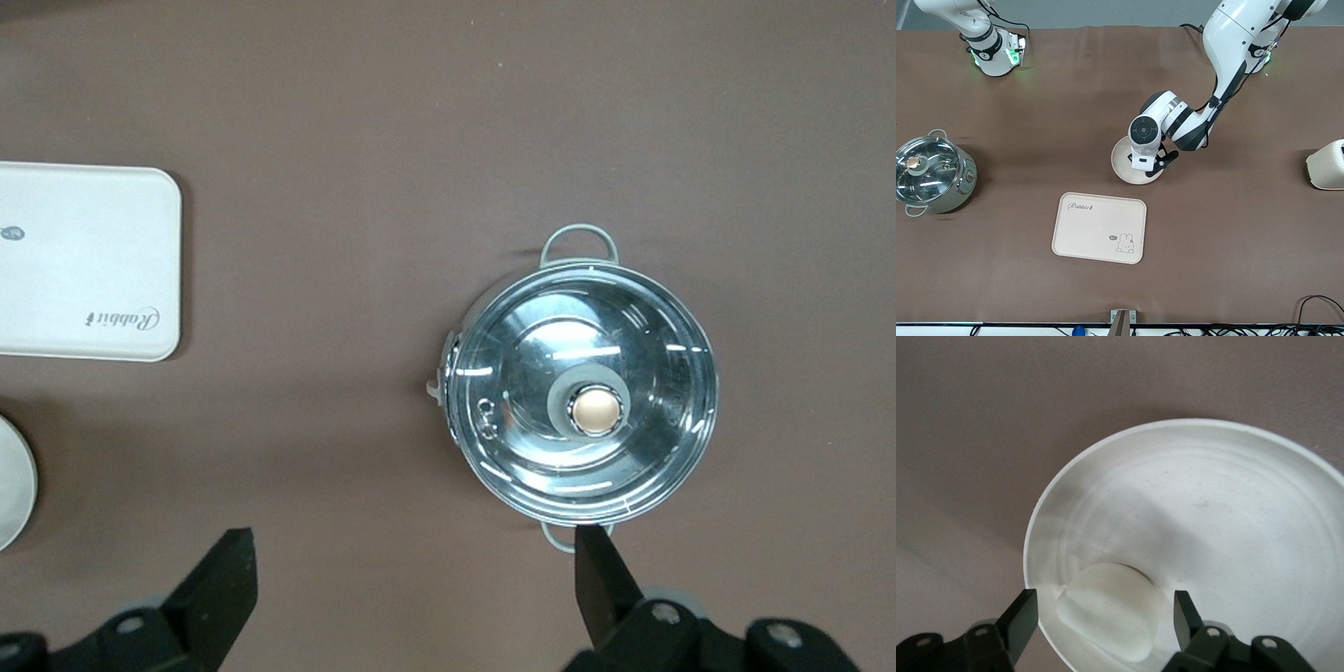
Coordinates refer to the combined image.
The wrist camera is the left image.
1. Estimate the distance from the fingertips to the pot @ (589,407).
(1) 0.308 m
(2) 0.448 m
(1) 0.308 m
